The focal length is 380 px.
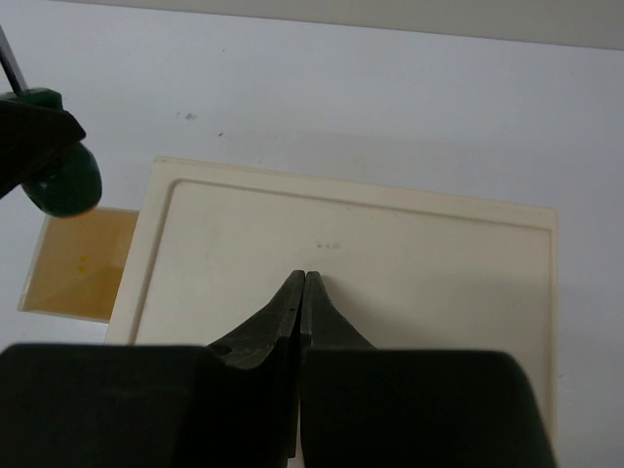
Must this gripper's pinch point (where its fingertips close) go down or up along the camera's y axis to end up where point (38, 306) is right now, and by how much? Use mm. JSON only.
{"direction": "down", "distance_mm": 29}

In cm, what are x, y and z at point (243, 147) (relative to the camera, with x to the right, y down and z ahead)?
(-8.6, -9.3, 42.7)

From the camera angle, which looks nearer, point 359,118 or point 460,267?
point 460,267

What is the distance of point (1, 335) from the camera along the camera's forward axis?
38.0cm

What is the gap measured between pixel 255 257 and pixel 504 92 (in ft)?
1.34

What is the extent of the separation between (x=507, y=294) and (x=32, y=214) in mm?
469

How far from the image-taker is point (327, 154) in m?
0.42

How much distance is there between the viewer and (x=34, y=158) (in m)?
0.16

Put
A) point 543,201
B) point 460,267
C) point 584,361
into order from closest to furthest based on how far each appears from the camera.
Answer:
1. point 460,267
2. point 584,361
3. point 543,201

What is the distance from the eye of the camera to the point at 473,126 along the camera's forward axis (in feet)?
1.41

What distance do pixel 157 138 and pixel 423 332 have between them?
39.0 cm

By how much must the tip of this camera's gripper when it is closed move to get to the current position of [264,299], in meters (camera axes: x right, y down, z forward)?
(-0.016, 0.008, 0.003)

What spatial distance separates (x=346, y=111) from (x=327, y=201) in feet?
1.00

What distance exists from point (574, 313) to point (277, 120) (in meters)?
0.37

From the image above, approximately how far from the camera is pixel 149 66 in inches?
17.93

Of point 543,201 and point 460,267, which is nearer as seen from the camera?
point 460,267

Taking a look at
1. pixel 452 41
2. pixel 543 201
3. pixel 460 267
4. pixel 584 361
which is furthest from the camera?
pixel 452 41

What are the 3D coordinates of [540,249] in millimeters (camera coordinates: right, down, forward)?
(89, 7, 153)

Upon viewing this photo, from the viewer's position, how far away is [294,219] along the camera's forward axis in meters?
0.16

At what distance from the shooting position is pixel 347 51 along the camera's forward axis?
45.6 cm

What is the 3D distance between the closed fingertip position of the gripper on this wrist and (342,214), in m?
0.03

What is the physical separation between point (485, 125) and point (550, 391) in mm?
355

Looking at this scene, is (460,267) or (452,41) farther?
(452,41)

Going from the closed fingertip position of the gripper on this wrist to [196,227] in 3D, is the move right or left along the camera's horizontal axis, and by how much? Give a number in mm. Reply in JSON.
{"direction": "left", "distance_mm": 46}

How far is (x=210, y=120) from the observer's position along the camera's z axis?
0.44 meters

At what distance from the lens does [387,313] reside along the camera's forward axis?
14.9 centimetres

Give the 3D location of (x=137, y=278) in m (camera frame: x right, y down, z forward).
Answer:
(-0.073, 0.019, 0.152)
